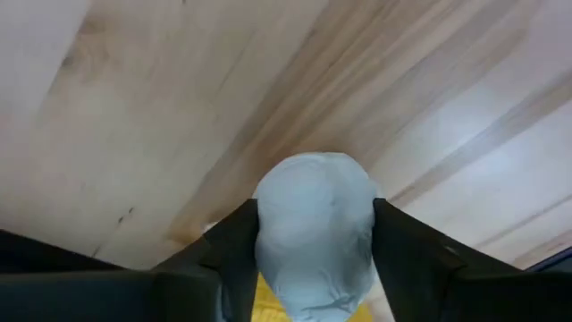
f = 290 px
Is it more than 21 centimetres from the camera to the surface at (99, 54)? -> No.
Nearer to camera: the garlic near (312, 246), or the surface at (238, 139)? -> The garlic near (312, 246).
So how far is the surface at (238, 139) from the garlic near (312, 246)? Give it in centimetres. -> 4.8 centimetres.
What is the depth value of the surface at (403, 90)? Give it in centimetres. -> 10.5 centimetres.
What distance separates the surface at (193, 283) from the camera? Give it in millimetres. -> 47 millimetres.
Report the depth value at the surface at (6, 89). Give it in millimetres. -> 85 millimetres.
